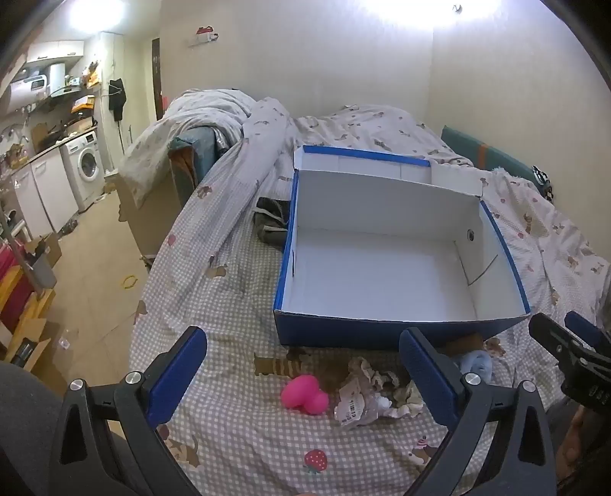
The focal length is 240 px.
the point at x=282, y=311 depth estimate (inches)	8.3
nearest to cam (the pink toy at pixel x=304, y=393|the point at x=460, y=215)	pink toy at pixel x=304, y=393
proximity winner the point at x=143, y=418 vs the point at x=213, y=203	point at x=143, y=418
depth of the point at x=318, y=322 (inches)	8.6
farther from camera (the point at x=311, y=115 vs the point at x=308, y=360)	point at x=311, y=115
